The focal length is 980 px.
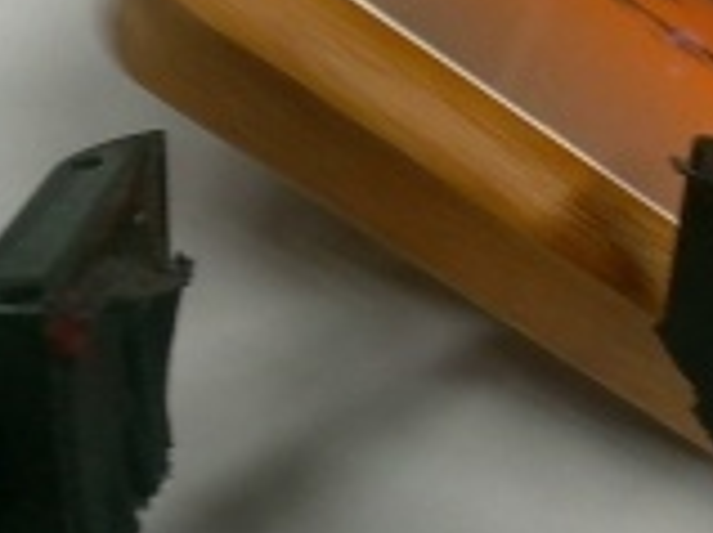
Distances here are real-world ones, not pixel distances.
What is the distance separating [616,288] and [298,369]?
0.06 meters

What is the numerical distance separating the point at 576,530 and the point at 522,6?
0.255ft

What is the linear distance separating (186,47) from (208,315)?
6.4 cm

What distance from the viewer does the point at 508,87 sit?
0.10 metres

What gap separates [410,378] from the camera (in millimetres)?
150

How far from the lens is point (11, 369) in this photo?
2.71 inches

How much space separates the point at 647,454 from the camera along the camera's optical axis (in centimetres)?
15.4

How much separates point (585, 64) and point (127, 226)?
2.33 inches

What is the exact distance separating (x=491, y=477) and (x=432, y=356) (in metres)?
0.02

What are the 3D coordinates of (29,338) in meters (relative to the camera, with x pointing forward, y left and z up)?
(0.068, 0.023, -0.005)

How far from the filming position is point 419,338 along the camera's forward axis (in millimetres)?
153

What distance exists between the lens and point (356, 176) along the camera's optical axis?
98 mm

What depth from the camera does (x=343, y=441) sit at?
144 millimetres

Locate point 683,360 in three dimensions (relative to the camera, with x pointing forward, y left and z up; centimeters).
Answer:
(9.6, -3.2, -0.9)

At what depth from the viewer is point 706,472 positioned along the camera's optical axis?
0.509 ft

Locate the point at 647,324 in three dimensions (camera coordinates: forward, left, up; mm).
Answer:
(102, -30, -6)

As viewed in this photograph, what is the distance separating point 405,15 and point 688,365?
44 mm

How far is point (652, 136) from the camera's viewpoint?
11.7 centimetres
